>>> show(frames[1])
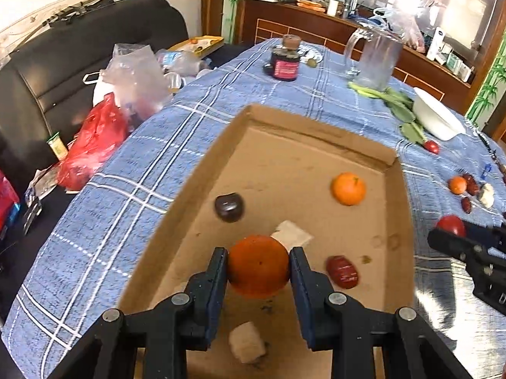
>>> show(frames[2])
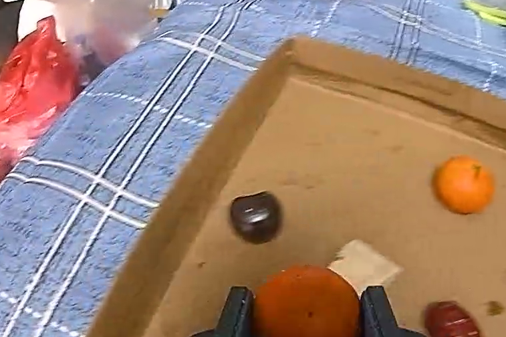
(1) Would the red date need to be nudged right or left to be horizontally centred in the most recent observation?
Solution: left
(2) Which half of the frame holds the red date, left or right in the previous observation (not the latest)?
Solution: right
